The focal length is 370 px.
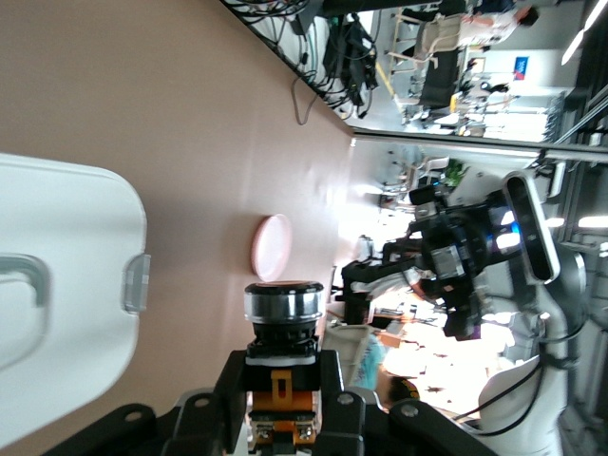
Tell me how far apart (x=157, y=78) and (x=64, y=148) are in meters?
0.174

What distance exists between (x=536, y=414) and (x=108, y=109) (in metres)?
0.655

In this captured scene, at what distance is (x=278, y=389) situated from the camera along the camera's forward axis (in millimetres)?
157

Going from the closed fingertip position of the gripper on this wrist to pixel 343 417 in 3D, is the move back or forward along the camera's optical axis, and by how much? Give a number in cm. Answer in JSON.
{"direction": "back", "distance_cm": 5.7}

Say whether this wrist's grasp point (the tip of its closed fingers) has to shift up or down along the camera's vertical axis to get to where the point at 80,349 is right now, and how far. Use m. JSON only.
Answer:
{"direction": "down", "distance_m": 0.053}

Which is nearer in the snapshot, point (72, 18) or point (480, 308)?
point (480, 308)

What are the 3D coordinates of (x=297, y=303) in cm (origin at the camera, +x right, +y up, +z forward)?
(-0.4, -3.1, 16.2)

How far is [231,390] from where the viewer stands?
0.422 ft

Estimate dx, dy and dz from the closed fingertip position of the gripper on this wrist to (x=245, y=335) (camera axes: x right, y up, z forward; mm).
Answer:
(-140, -191, 736)

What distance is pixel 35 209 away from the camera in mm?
299

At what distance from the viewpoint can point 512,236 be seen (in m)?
0.347

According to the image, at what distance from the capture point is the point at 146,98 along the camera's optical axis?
20.85 inches

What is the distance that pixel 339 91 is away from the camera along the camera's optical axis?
3.647 ft

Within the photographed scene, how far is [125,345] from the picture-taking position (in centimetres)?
41.2

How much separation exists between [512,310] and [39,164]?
0.446m

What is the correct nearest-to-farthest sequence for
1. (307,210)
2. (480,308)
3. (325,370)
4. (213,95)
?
(325,370) → (480,308) → (213,95) → (307,210)

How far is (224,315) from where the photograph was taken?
808 millimetres

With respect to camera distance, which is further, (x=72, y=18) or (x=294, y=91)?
(x=294, y=91)

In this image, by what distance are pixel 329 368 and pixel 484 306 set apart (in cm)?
28.5

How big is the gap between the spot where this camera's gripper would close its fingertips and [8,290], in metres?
0.262

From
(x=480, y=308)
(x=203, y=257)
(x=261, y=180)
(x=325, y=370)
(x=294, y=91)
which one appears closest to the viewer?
(x=325, y=370)

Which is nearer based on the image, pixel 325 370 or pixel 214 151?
pixel 325 370

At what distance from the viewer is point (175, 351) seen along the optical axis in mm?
682

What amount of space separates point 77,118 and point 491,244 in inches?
19.78

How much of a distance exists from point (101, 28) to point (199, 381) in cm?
64.6

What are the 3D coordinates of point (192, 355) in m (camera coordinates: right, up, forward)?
(-0.228, -0.246, 0.729)

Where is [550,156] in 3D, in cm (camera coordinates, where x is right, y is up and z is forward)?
(73.7, 23.0, 110.5)
